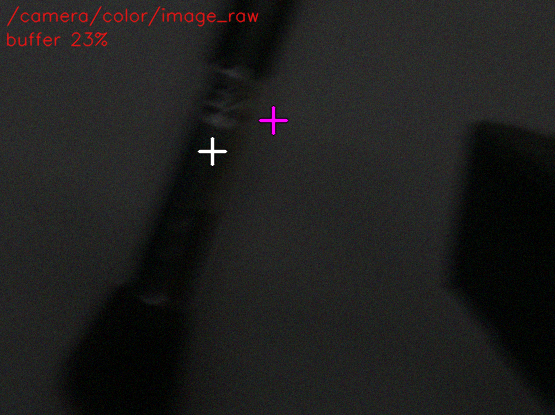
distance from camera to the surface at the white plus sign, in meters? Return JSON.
{"estimate_m": 0.141}
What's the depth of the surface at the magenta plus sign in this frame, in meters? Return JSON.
{"estimate_m": 0.148}
